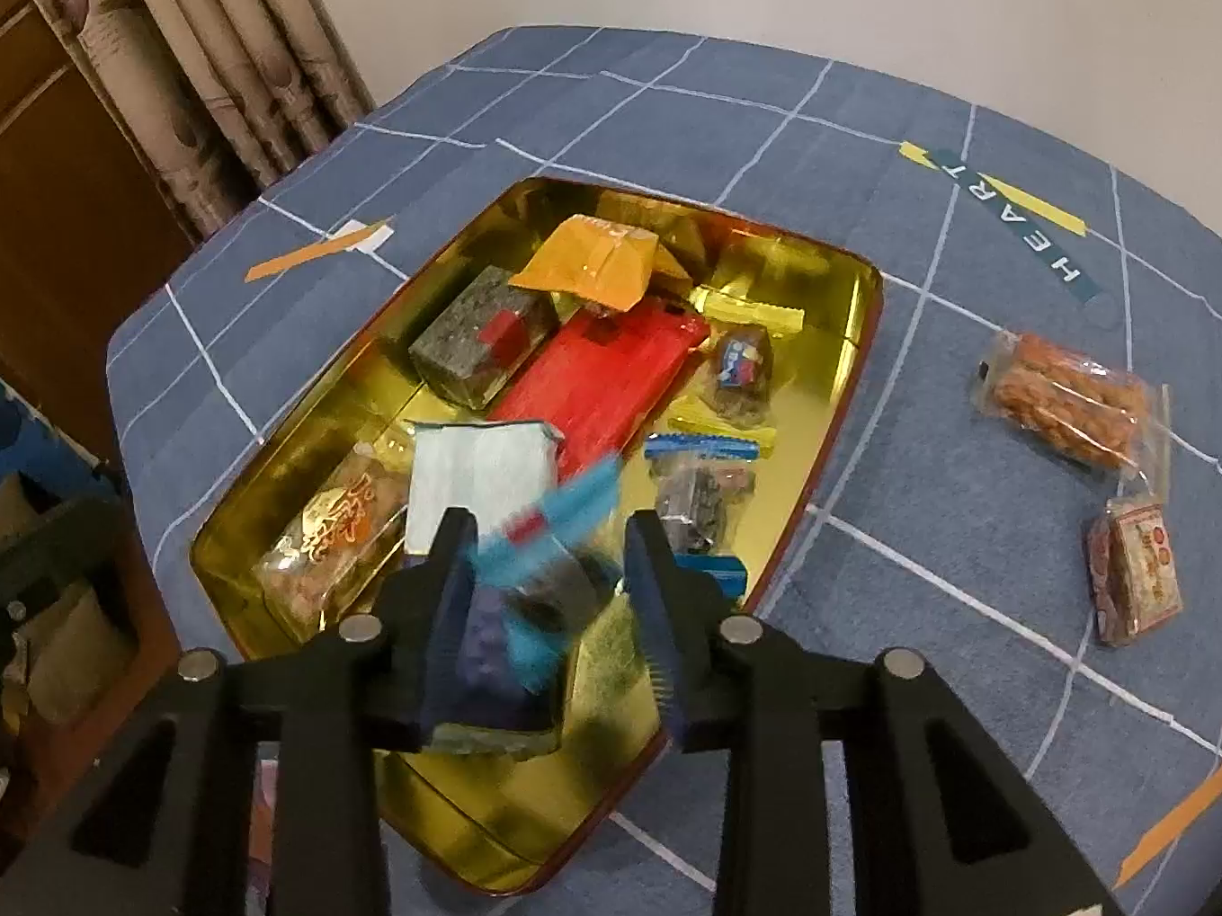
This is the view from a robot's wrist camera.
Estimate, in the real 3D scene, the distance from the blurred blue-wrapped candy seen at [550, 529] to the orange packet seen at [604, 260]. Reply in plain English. About 5.2 inches.
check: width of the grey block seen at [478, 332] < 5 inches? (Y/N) Y
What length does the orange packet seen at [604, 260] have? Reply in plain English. 2.8 inches, roughly.
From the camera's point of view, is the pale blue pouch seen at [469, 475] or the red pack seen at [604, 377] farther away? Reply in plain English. Looks like the red pack.
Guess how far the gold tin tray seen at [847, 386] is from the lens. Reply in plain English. Maybe 5.8 inches.
